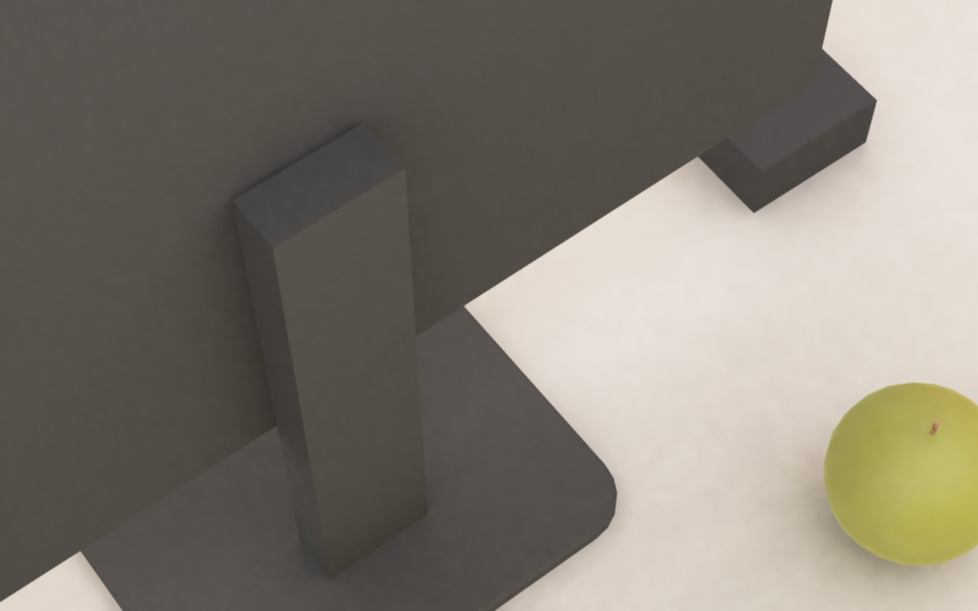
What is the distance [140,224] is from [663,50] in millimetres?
247

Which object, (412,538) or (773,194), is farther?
(773,194)

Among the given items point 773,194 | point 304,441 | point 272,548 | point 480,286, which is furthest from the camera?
point 773,194

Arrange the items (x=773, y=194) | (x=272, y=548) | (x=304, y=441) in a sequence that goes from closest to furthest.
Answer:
(x=304, y=441) < (x=272, y=548) < (x=773, y=194)

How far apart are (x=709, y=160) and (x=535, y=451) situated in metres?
0.197

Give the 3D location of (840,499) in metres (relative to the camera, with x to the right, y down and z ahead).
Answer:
(0.157, 0.086, 0.862)

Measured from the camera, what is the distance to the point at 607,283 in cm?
97.7

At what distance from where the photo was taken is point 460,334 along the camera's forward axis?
95.0 cm

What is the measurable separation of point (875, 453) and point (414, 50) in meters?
0.304

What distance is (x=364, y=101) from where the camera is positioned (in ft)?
2.212

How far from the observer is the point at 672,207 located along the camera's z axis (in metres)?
1.002

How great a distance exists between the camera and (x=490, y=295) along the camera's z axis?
974 millimetres

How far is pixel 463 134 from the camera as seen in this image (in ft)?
2.400

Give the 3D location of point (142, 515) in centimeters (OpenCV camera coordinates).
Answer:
(-16.1, 9.7, 89.8)

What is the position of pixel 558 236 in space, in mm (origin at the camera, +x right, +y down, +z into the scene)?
(30, -30, 842)

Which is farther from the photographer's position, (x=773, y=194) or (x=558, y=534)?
(x=773, y=194)

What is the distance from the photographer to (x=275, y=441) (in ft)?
3.012

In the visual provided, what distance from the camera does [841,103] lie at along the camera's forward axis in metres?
0.991

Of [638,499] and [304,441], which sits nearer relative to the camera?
[304,441]

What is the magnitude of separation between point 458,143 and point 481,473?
8.83 inches

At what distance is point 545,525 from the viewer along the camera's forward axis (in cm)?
89.4

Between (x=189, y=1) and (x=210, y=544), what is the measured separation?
373 mm

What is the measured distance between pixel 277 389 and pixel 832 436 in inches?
10.57
